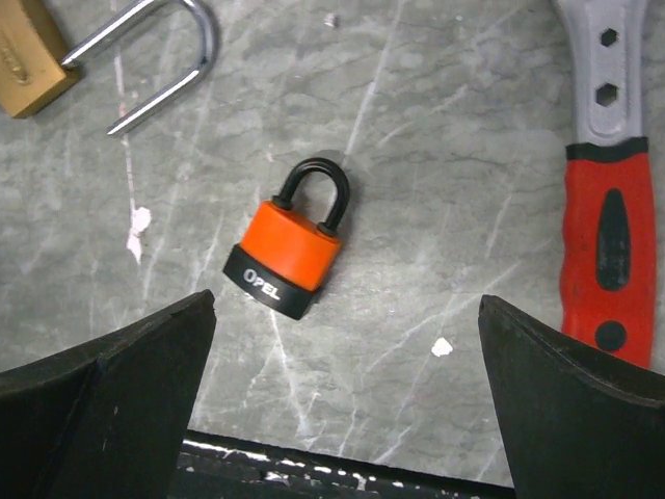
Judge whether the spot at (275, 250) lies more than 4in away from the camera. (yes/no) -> Yes.
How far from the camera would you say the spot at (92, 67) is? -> The depth is 24.4cm.
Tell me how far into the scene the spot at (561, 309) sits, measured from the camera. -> Roughly 19.6cm from the viewpoint.
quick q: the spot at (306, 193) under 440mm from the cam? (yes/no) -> Yes.
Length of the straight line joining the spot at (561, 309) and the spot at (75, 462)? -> Roughly 18.8cm in a straight line.
